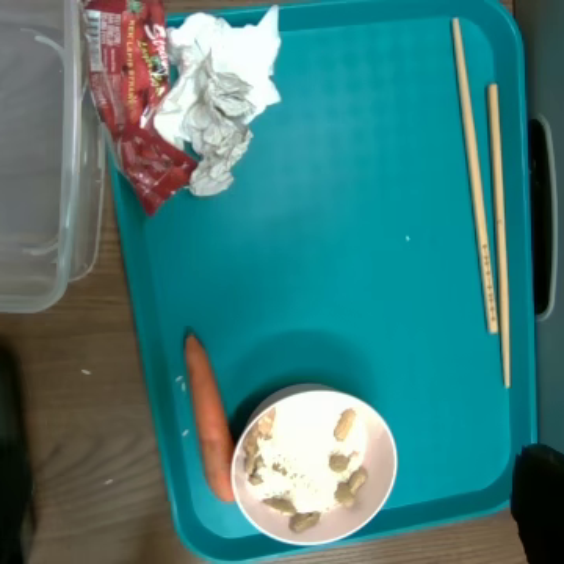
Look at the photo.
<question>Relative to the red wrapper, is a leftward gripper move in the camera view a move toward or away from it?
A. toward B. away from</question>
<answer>A</answer>
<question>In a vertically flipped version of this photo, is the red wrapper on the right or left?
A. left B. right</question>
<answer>A</answer>
